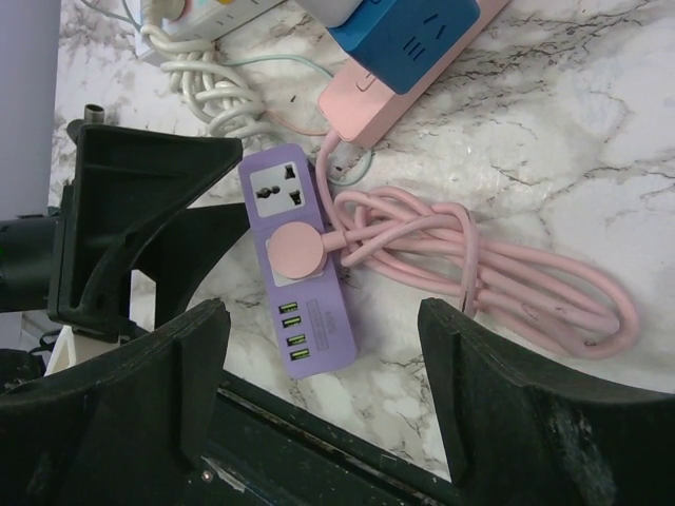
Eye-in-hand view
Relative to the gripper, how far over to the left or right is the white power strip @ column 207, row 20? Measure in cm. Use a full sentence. The left/right gap between the gripper fingers and the white power strip @ column 207, row 20 measures 10.4 cm to the left.
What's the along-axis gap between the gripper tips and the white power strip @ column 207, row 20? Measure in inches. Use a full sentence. Counting only the direction the gripper points, the white power strip @ column 207, row 20 is ahead of the jaw tips by 11.6 in.
